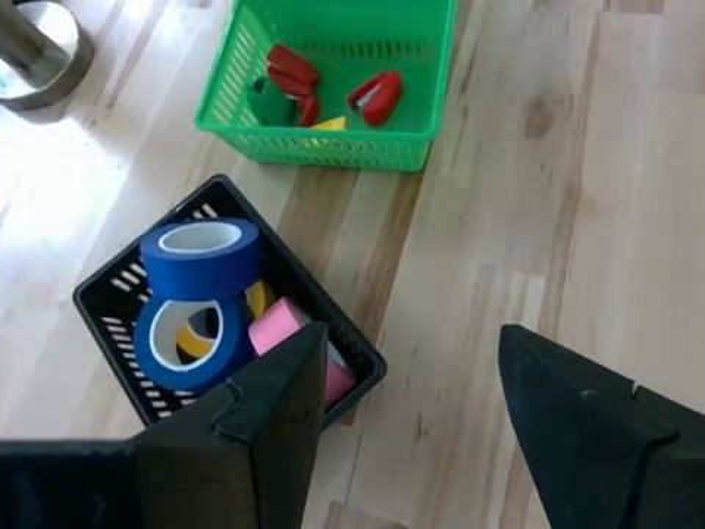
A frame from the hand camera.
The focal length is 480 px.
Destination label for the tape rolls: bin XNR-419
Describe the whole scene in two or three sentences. Two plastic baskets sit on a light wooden surface, a black one holding rolls of tape and a green one holding a few small red, green and yellow items. Dark gripper jaws reach in from the bottom of the view, and a round metal base stands in the top left corner.
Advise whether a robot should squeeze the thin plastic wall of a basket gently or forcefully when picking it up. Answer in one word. Gently
how far between the black basket at <357, 353> and the green basket at <320, 144>
Use inches. Leave out the unit. 5.3
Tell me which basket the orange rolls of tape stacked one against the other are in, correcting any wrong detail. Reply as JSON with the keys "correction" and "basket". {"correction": "The two rolls stacked against each other are blue, not orange.", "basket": "black"}
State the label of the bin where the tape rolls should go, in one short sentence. The tape rolls should go in bin XNR-419.
